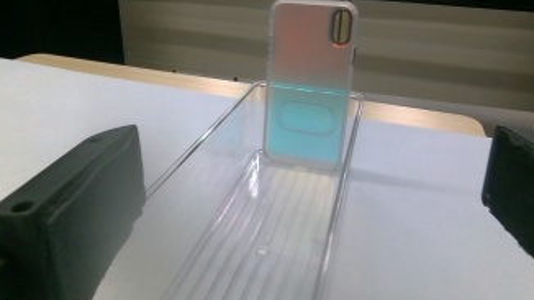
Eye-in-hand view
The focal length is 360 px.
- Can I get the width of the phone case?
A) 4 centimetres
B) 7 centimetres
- B) 7 centimetres
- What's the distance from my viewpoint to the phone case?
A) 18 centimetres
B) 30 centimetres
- B) 30 centimetres
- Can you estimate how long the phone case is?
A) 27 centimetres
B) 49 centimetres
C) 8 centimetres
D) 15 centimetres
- D) 15 centimetres
